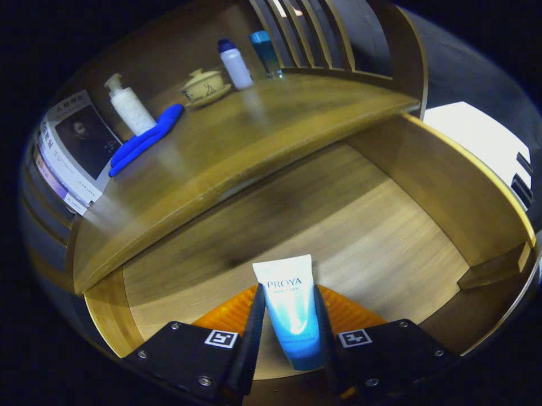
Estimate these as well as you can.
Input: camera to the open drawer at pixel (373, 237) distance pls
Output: 16.3 centimetres
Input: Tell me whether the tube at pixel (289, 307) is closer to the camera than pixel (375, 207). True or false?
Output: true
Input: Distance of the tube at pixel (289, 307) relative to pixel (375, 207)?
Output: 14.7 centimetres
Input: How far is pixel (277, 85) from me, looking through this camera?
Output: 20.9 centimetres
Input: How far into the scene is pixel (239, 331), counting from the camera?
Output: 7.1 centimetres
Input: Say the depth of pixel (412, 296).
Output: 11.3 centimetres
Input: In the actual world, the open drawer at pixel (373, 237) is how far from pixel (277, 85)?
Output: 25.4 centimetres
